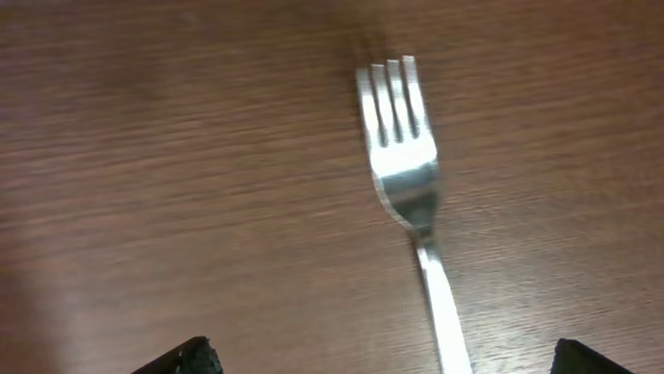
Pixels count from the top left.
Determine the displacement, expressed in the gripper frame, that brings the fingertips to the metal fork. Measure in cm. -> Right 1 cm, up 4 cm, forward 9 cm
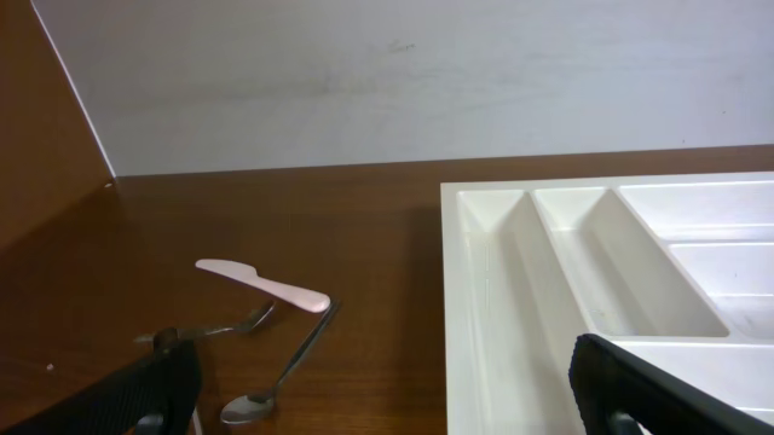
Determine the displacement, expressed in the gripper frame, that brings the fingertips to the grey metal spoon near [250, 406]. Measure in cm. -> Left 9 cm, down 16 cm, forward 11 cm
